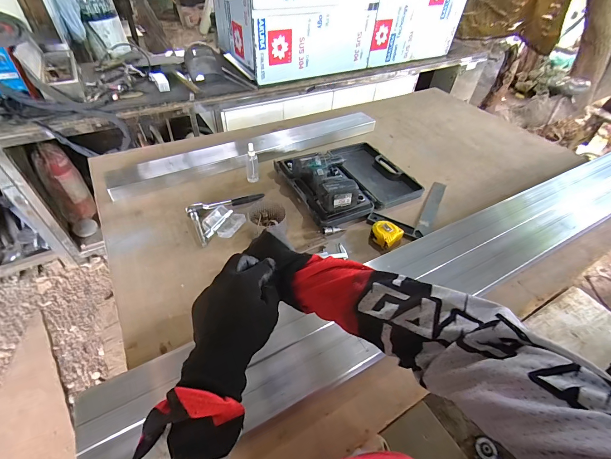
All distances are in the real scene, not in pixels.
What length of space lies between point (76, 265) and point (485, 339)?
2024 mm

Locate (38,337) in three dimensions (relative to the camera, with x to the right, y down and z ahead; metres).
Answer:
(-1.283, 0.520, 1.460)

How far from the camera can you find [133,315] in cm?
69.3

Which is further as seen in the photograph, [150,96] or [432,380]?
[150,96]

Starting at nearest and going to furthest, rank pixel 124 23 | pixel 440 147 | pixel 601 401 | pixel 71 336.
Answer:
1. pixel 601 401
2. pixel 440 147
3. pixel 71 336
4. pixel 124 23

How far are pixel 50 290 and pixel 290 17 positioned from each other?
6.180 ft

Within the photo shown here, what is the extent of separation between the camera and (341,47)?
174.7cm

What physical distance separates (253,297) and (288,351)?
569mm

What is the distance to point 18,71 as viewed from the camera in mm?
1271

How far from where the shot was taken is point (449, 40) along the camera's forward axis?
208.8cm

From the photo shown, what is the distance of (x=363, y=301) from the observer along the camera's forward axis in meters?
0.343

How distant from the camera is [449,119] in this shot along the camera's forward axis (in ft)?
5.092

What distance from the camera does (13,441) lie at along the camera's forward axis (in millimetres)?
1155

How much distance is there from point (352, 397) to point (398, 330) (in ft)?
1.208

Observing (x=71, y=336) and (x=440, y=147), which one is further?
(x=71, y=336)

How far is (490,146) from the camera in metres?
1.339

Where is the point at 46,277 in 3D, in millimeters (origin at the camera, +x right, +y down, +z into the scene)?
(-1411, 261, 1656)

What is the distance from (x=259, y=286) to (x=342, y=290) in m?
0.096

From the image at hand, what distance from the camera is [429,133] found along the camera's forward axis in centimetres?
137.2

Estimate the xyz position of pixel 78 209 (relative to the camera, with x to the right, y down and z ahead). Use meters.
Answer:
(-1.303, -0.116, 1.743)

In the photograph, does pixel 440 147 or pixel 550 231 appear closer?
pixel 550 231

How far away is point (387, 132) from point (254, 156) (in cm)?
72.4

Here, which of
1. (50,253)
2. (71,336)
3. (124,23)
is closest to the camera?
(71,336)
